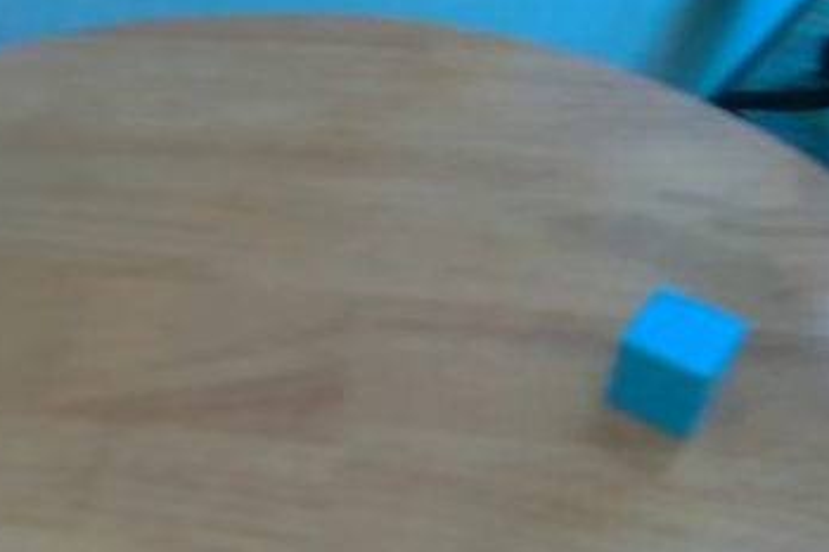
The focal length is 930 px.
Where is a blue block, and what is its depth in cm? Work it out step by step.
Pixel: (678, 349)
Edges: (643, 417), (700, 303)
Size in pixels = √((700 - 643)² + (417 - 303)²) = 127 px
Real size ≈ 4.1 cm
Distance from the camera = focal length · real size / size in pixels = 930 · 4.1 / 127 = 30.0 cm
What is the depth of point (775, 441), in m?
0.298
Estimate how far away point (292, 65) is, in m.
0.480
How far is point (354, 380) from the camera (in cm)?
32.3
